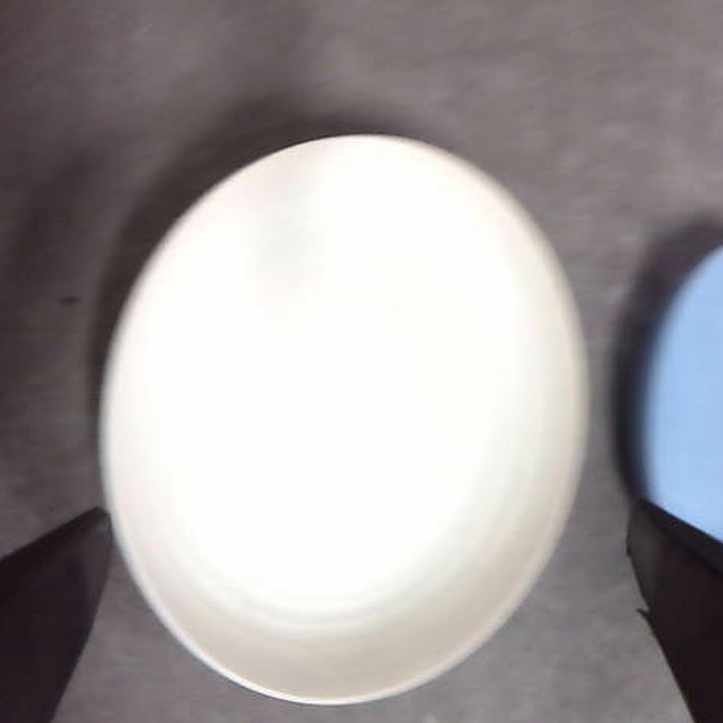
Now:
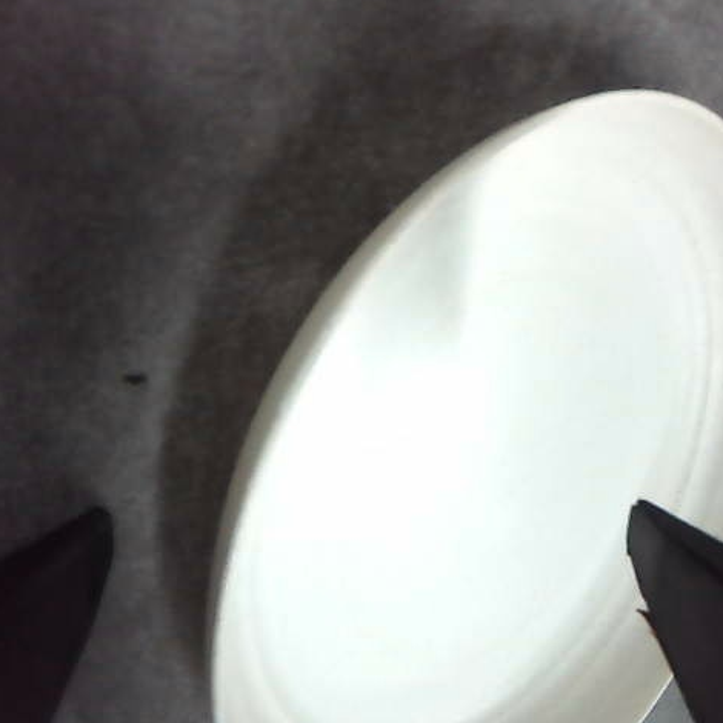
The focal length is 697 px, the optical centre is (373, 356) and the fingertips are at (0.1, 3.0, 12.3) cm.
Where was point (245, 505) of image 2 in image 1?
[118, 347]
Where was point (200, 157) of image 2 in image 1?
[101, 179]
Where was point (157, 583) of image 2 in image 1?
[89, 435]
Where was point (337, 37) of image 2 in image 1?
[188, 122]
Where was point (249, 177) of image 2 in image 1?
[137, 192]
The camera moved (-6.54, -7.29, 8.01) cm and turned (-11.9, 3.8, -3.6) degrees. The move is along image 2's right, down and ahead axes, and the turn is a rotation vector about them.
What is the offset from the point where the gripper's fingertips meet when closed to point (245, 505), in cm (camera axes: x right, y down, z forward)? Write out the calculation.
Same point in image 1: (118, 347)
Lens distortion: small
Without the rotation = (118, 347) rotated by (11.9, -3.8, 3.6) degrees = (62, 179)
Disparity in y = 179 − 505 = -326 px
Pixels from centre = 179 − 356 = -177 px
Depth = (focal length × move down − pixels from centre × move ahead) ÷ disparity = (697 × (-7.29) − (-177) × 8.01) ÷ (-326) = (-5081.13 − (-1417.77)) ÷ (-326) = -3663.36 ÷ (-326) = 11.2 cm
Right of the camera = (x − centre x) × depth ÷ focal length = (245 − 373) × 11.2 ÷ 697 = -2.1 cm
Down from the camera = (y − centre y) × depth ÷ focal length = (505 − 356) × 11.2 ÷ 697 = 2.4 cm
From the fingertips = (right, down, depth) − fingertips = (-2.1, 2.4, 11.2) − (0.1, 3.0, 12.3) = (-2.2, -0.6, -1.1) cm
Between the fingers? maybe
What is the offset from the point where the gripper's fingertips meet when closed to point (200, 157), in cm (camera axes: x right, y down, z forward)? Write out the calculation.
Same point in image 1: (101, 179)
Lens distortion: small
Without the rotation = (101, 179) rotated by (11.9, -3.8, 3.6) degrees = (38, -15)
Disparity in y = -15 − 157 = -172 px
Pixels from centre = -15 − 356 = -371 px
Depth = (focal length × move down − pixels from centre × move ahead) ÷ disparity = (697 × (-7.29) − (-371) × 8.01) ÷ (-172) = (-5081.13 − (-2971.71)) ÷ (-172) = -2109.42 ÷ (-172) = 12.3 cm
Right of the camera = (x − centre x) × depth ÷ focal length = (200 − 373) × 12.3 ÷ 697 = -3.1 cm
Down from the camera = (y − centre y) × depth ÷ focal length = (157 − 356) × 12.3 ÷ 697 = -3.5 cm
From the fingertips = (right, down, depth) − fingertips = (-3.1, -3.5, 12.3) − (0.1, 3.0, 12.3) = (-3.2, -6.5, 0.0) cm
Between the fingers? no
